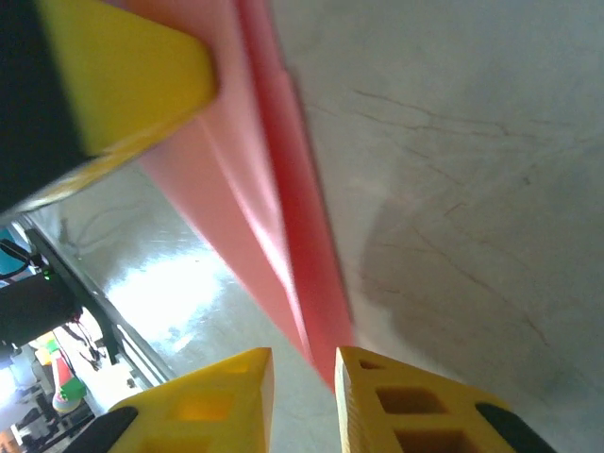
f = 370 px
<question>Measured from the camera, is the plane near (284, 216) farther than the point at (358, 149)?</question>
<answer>yes</answer>
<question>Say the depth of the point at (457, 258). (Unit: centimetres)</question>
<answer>roughly 7.7 cm</answer>
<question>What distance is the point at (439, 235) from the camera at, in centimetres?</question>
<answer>roughly 7.8 cm</answer>
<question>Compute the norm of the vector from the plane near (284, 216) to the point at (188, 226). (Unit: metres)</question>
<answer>roughly 0.064 m</answer>
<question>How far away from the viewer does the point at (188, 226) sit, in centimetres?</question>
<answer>roughly 15.7 cm</answer>
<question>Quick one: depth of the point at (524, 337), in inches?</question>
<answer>roughly 2.9 in</answer>
